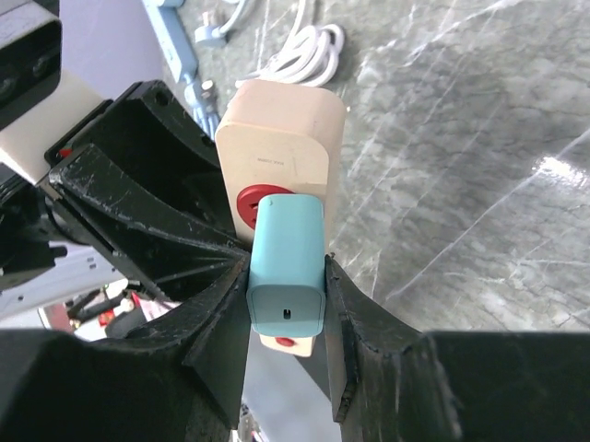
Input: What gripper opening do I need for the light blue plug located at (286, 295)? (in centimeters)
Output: 2.5 cm
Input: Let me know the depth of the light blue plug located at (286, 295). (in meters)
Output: 0.123 m
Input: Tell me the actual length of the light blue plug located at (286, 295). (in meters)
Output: 0.056 m
